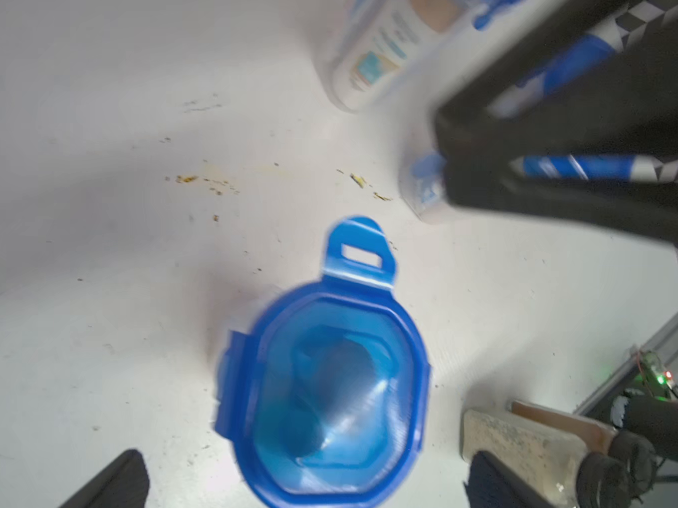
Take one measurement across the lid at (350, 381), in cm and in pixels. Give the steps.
Actual size: about 8.9 cm
Endpoints: (215, 428), (425, 356)
Apparent size = sqrt((425 - 215)^2 + (428 - 356)^2) = 222 px
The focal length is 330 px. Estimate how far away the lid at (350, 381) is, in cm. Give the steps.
Distance = focal length * actual size / apparent size = 330 * 8.9 / 222 = 13.2 cm
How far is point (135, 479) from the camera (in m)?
0.084
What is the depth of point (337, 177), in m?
0.302
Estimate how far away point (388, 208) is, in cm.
31.9
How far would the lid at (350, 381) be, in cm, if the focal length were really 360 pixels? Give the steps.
Distance = focal length * actual size / apparent size = 360 * 8.9 / 222 = 14.4 cm
